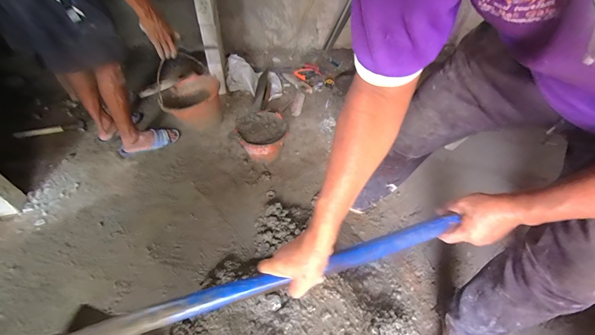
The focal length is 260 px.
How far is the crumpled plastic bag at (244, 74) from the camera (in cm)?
149.1
